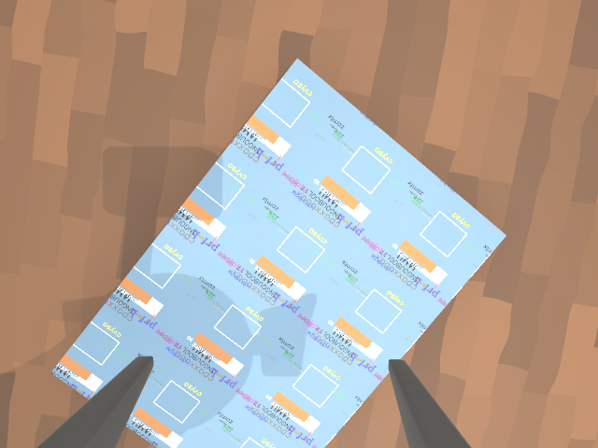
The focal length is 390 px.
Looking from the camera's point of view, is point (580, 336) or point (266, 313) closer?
point (266, 313)

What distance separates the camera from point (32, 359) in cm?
25.6

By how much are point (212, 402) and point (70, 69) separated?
0.727ft

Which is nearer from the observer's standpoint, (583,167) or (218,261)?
(218,261)

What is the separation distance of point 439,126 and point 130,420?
0.871ft

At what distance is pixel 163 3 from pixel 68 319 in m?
0.21

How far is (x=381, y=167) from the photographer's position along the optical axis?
22.8 cm

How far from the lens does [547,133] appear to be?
249 millimetres

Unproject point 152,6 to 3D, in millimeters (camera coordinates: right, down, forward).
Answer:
(-88, -131, 235)

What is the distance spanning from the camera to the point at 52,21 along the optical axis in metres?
0.23

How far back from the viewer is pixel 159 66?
23.9cm

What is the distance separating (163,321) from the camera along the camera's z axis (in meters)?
0.23

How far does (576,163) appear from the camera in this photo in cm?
25.2

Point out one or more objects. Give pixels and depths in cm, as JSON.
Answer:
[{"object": "book", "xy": [284, 280], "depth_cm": 23.3}]

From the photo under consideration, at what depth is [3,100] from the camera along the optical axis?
238mm

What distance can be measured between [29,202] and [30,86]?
71 millimetres

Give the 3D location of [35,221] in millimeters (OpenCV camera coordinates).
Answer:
(-166, -1, 246)
